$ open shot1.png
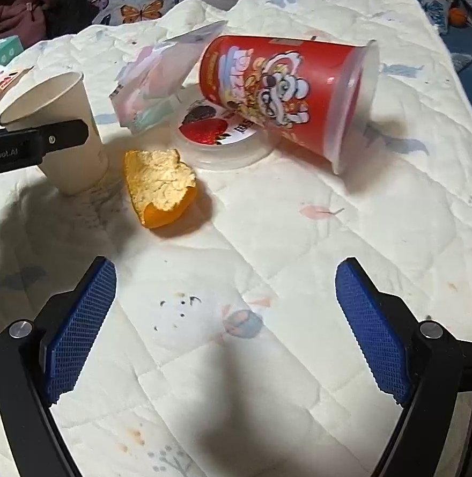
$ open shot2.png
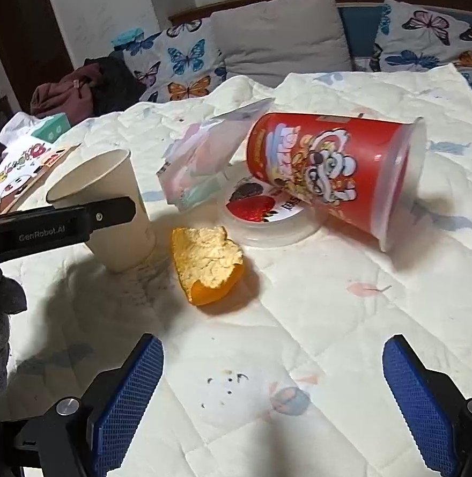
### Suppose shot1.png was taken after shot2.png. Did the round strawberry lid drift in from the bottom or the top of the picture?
the bottom

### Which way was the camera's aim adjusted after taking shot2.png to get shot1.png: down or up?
down

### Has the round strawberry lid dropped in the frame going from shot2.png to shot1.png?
no

